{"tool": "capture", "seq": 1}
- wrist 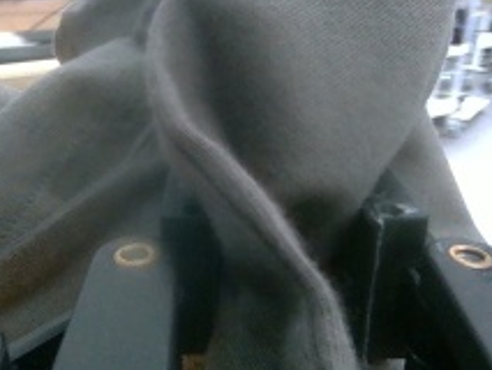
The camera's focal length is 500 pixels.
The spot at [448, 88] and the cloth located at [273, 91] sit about 125.0 inches from each other.
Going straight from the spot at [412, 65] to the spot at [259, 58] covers 1.0 inches.
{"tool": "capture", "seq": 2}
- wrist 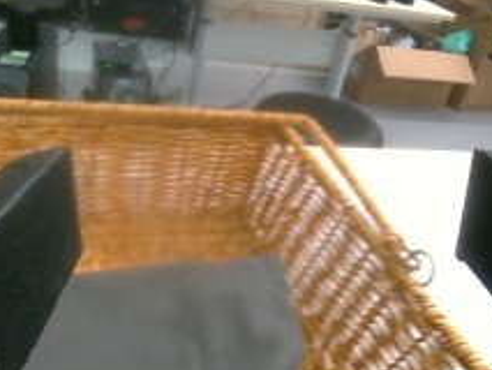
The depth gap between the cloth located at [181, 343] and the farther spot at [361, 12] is 44.0 inches.
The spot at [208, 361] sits 11.1 inches from the camera.
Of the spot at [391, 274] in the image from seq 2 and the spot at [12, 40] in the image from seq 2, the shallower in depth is the spot at [391, 274] in the image from seq 2.
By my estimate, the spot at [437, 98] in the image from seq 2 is 98.0 inches from the camera.
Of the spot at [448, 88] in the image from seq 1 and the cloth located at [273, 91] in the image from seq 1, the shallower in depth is the cloth located at [273, 91] in the image from seq 1.
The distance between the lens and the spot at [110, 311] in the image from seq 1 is 2.5 inches.
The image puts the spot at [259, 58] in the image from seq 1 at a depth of 2.8 inches.
